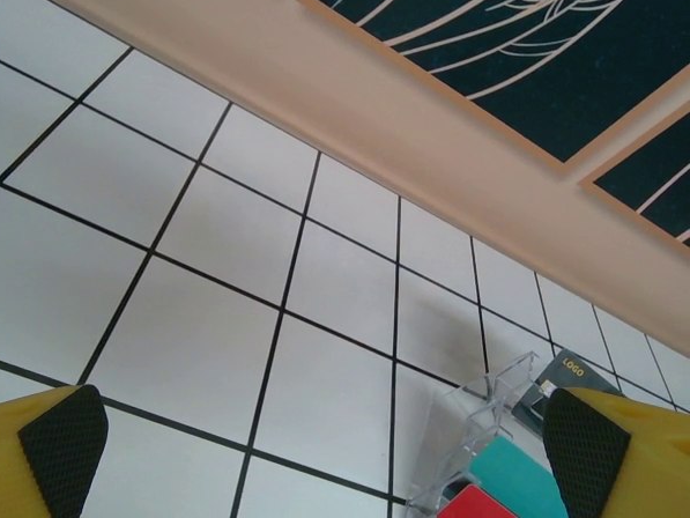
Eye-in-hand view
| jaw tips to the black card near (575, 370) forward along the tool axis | 0.151 m |
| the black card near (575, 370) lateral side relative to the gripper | right |
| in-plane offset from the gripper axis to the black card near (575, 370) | right: 0.159 m / down: 0.126 m |
